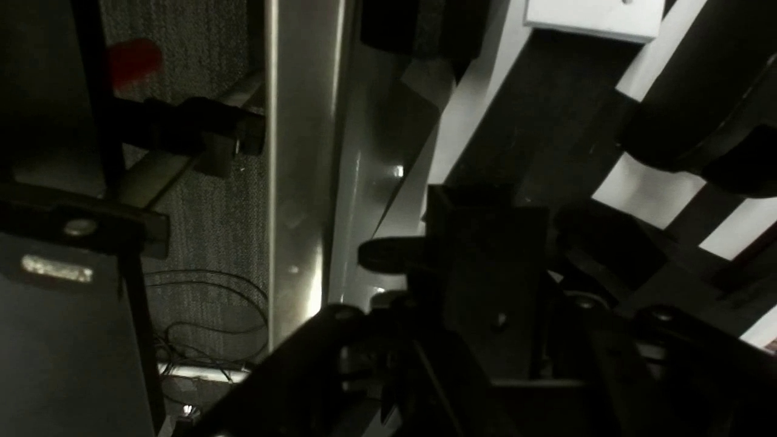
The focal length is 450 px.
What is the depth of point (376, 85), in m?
0.171
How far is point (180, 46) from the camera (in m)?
0.831
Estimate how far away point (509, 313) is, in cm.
13.9
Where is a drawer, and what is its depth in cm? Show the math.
Pixel: (307, 170)
Edge pixels: (268, 175), (335, 175)
Size in the image = 335 - 268 = 67 px
Real size ~ 1.7 cm
Depth = focal length * real size / size in the image = 450 * 1.7 / 67 = 11.4 cm
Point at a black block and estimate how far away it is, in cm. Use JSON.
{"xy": [495, 261], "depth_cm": 13.4}
